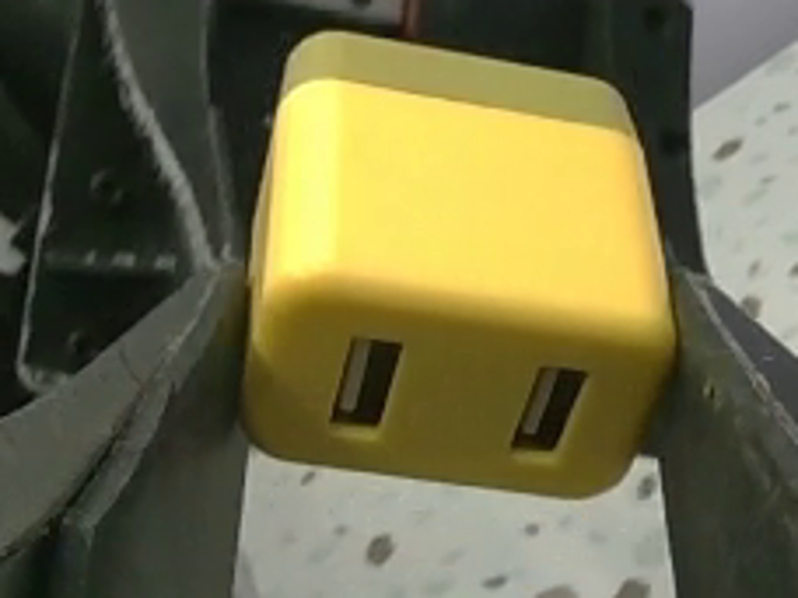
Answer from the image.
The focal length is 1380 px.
The true width of the yellow plug @ <460, 264> is 4.0 centimetres.
From the lens, the yellow plug @ <460, 264> is about 13.1 centimetres away.
